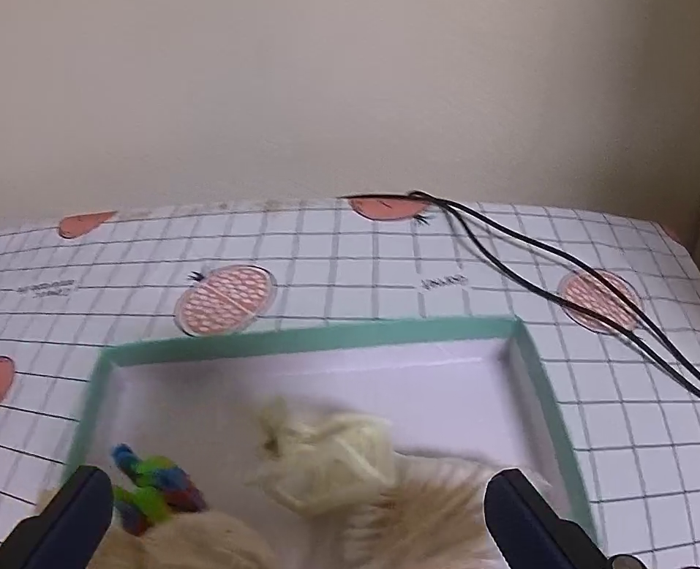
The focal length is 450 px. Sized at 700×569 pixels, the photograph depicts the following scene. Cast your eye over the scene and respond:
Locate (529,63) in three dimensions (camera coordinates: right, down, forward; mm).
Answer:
(156, -190, 329)

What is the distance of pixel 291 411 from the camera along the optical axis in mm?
160

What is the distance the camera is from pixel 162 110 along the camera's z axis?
1.222 feet

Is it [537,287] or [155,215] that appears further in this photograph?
[155,215]

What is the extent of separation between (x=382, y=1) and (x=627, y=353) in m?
0.310

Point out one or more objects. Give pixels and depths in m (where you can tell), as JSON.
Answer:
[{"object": "teal-rimmed tray", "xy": [309, 338], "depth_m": 0.230}, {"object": "small colourful clip", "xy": [156, 488], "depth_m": 0.150}, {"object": "black cable", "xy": [580, 291]}]

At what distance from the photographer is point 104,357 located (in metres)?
0.218

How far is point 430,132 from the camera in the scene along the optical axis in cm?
37.9

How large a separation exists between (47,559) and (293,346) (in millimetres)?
177

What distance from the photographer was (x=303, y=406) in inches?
8.77

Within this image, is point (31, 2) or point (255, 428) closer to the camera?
point (255, 428)

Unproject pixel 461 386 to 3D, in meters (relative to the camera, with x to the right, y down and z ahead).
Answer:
(0.060, 0.053, 0.229)

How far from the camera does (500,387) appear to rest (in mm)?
228

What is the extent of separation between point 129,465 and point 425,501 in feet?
0.400

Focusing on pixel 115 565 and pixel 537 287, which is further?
pixel 537 287

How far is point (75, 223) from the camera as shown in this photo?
0.387 meters

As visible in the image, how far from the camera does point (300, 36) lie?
1.090 ft

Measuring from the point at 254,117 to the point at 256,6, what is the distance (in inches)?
4.08
